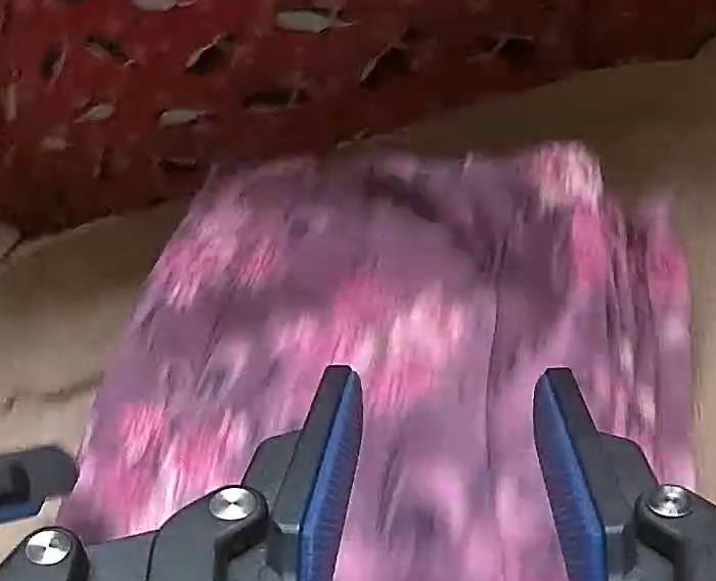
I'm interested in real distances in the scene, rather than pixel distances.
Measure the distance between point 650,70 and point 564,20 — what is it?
7.3 centimetres

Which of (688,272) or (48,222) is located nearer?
(688,272)

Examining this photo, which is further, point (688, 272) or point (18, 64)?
point (18, 64)

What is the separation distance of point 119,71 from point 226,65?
0.10 m

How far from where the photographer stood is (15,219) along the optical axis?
67.0 cm

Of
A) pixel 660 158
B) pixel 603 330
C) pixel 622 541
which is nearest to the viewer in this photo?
pixel 622 541

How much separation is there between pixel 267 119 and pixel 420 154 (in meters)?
0.17

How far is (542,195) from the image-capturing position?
0.661 ft

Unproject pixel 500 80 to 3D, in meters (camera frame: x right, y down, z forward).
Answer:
(0.086, -0.127, 0.361)

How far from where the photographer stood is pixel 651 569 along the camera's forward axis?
0.07 m

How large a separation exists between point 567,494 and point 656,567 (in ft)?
0.07

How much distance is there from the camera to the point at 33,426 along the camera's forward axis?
345mm

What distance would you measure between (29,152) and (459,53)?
444 millimetres

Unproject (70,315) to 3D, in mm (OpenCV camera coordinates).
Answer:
(-196, 21, 399)

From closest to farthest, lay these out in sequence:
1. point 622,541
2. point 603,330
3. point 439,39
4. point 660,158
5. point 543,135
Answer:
point 622,541 < point 603,330 < point 660,158 < point 543,135 < point 439,39

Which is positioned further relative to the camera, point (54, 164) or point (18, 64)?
point (54, 164)

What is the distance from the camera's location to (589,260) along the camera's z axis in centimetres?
18.1

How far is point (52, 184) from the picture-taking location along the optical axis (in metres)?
0.59

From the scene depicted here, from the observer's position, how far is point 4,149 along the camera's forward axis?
0.57 meters

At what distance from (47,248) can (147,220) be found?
0.15 meters

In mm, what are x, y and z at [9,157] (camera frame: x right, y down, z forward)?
(-368, -126, 577)

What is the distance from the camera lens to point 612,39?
31.4 cm

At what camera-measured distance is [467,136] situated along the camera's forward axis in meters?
0.31
